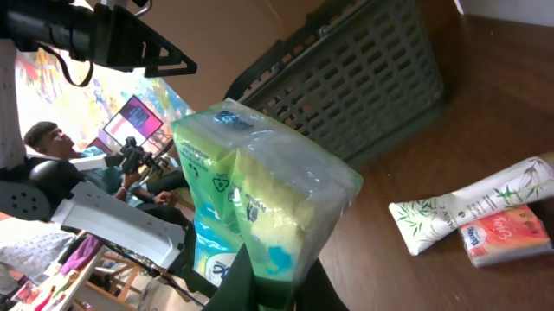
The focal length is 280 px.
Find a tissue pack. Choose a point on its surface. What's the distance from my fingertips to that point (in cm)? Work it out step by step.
Where the fingertips would meet: pixel (273, 257), depth ≈ 9.5 cm
Tissue pack: pixel (260, 199), depth ≈ 6.8 cm
Forward = object depth - fingertip depth = 6.8 - 9.5 = -2.7 cm
Right of the fingertips ≈ -0.3 cm
Down from the fingertips ≈ -2.4 cm
Total distance = √(forward² + right² + down²) = √((-2.7)² + (-0.3)² + (-2.4)²) = 3.6 cm
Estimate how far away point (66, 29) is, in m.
0.323
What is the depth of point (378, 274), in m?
0.404
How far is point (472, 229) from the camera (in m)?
0.337
